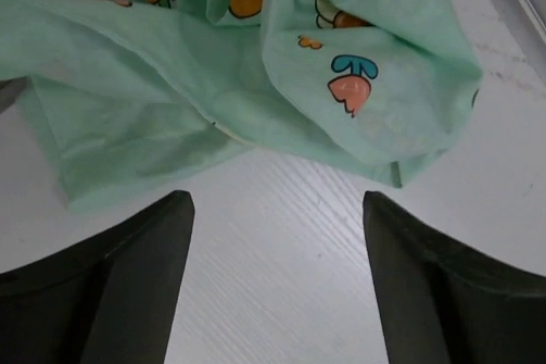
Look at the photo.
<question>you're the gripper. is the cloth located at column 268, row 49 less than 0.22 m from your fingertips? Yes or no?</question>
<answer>Yes</answer>
